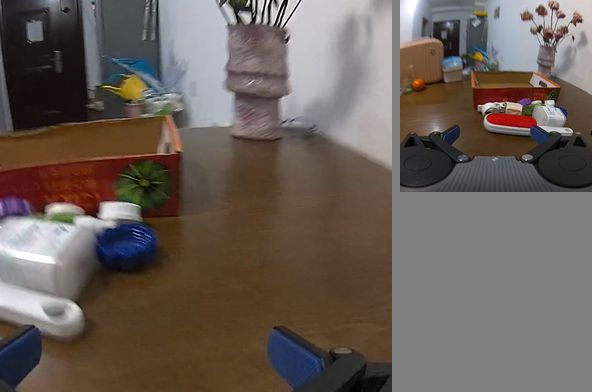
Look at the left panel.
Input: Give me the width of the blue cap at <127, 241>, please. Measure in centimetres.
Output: 5.1 centimetres
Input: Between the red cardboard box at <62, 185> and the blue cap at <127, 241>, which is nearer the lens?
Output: The blue cap
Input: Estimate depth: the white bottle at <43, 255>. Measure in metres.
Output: 0.241 metres
